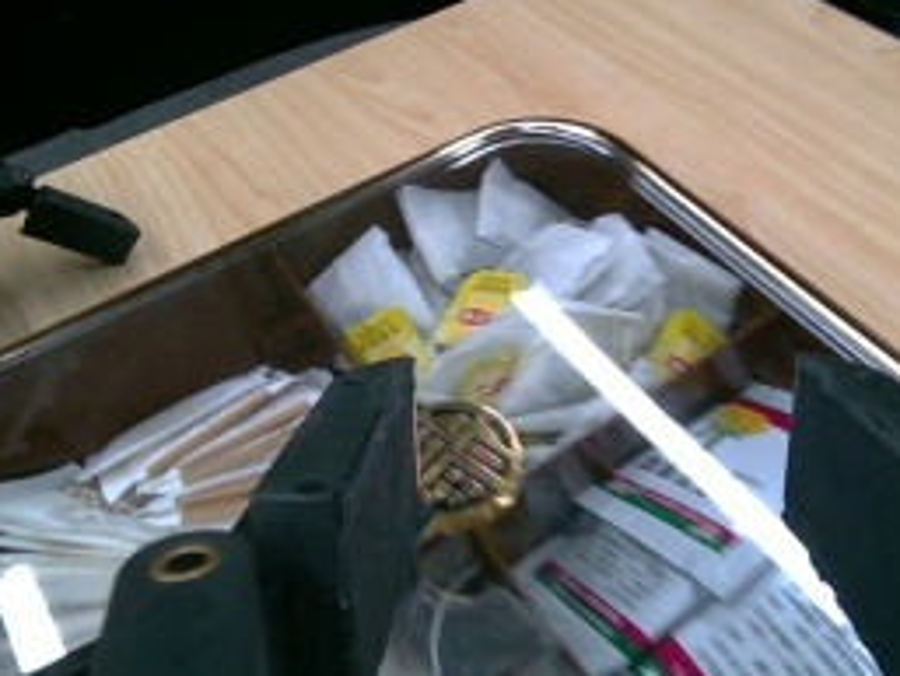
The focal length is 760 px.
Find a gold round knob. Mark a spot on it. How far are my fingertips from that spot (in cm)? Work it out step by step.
Where the fingertips would meet: pixel (601, 401), depth ≈ 11.2 cm
Gold round knob: pixel (467, 457), depth ≈ 18.5 cm
Ahead = object depth - fingertip depth = 18.5 - 11.2 = 7.3 cm
Right of the fingertips ≈ -2.7 cm
Down from the fingertips ≈ 1.8 cm
Distance = √(ahead² + right² + down²) = √(7.3² + (-2.7)² + 1.8²) = 8.0 cm
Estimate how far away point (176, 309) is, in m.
0.25
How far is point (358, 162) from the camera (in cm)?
37.7
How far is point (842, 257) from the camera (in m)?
0.33
